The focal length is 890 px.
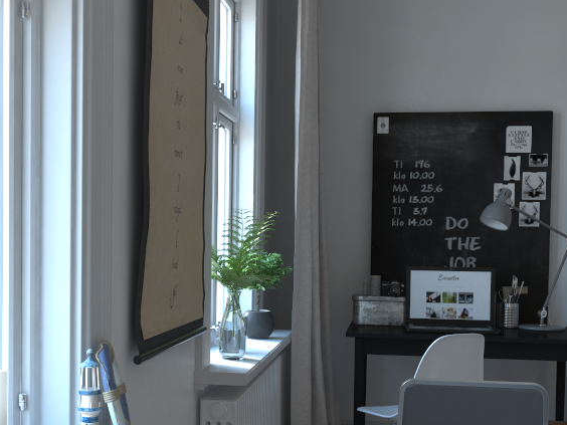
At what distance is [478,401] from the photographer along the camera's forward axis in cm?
262

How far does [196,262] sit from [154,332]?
1.71 feet

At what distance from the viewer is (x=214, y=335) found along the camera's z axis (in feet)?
12.2

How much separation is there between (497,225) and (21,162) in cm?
319

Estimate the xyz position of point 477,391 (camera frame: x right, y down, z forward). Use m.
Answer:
(0.57, 0.52, 2.62)

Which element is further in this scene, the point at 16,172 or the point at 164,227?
the point at 164,227

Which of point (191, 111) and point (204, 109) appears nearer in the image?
point (191, 111)

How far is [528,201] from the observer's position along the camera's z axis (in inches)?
193

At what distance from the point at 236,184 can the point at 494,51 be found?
68.5 inches

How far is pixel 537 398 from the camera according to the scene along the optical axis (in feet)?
8.52

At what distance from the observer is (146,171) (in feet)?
7.39

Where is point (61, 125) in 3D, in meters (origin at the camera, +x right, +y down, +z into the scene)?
(-0.46, -0.18, 1.85)

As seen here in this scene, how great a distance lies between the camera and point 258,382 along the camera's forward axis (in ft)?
11.5

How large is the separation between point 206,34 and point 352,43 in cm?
224

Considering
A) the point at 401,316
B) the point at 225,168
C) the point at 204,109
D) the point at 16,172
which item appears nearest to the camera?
the point at 16,172

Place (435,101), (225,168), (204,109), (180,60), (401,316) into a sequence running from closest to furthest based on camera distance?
(180,60) < (204,109) < (225,168) < (401,316) < (435,101)

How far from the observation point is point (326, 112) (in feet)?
16.8

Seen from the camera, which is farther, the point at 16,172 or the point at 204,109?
the point at 204,109

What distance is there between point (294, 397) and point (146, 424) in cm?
192

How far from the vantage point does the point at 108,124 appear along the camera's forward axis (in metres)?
2.00

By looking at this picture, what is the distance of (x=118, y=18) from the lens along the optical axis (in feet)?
7.07

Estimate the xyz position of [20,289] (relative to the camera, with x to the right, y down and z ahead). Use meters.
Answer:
(-0.54, 0.16, 1.82)

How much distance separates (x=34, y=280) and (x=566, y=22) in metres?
3.92
